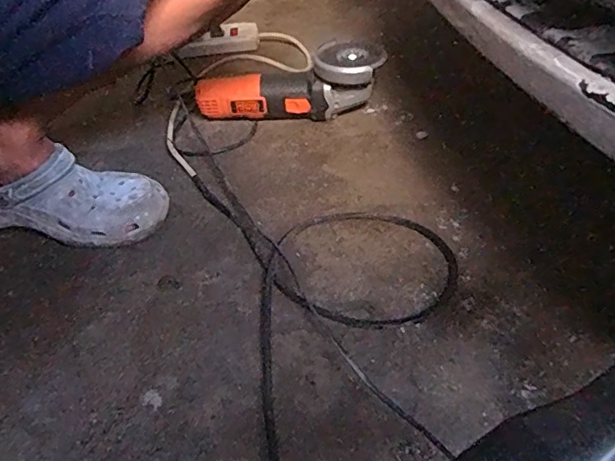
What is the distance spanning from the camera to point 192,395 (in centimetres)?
47.4

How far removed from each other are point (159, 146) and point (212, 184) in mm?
159

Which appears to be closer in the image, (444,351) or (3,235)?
(444,351)

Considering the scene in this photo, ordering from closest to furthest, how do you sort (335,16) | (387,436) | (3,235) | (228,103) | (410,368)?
1. (387,436)
2. (410,368)
3. (3,235)
4. (228,103)
5. (335,16)

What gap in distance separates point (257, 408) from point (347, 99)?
1.539ft

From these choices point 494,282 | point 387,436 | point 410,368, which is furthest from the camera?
point 494,282

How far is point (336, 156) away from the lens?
733mm

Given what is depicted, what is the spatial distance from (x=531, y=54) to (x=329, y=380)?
1.017 ft

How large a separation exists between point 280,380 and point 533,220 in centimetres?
35.5

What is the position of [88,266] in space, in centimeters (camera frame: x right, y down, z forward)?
(-25.8, 4.3, 60.5)

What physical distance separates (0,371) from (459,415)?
44.2cm

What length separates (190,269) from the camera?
1.937 feet

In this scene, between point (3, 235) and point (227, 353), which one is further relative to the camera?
point (3, 235)

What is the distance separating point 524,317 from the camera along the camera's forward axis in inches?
20.21

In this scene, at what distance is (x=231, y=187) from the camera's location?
0.679m

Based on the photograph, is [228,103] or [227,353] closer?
[227,353]

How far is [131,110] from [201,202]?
276 millimetres

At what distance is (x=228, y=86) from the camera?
77.7cm

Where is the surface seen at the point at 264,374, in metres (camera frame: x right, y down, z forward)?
(-0.040, 0.135, 0.485)

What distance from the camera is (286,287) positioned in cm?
55.1

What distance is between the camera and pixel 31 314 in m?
0.565

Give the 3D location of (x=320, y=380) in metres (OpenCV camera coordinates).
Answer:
(0.012, 0.138, 0.477)

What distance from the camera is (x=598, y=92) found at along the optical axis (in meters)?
0.308
